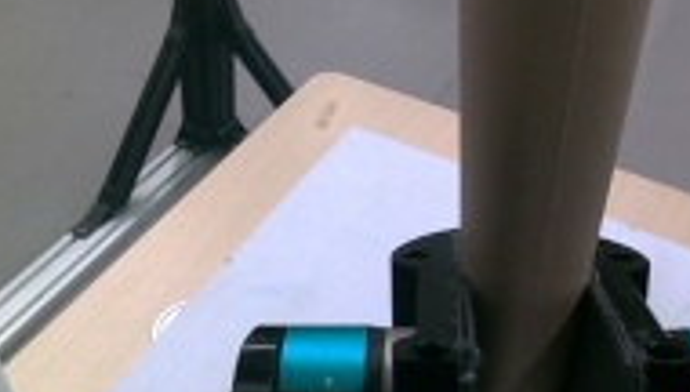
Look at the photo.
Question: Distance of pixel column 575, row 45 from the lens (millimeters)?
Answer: 68 mm

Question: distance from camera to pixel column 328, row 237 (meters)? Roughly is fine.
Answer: 0.59 m

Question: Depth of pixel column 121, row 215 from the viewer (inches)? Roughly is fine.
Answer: 60 in

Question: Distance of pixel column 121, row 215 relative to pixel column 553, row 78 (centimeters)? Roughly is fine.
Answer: 152 cm

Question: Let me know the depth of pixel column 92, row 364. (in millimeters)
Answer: 492 mm

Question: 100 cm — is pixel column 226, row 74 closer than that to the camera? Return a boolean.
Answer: false

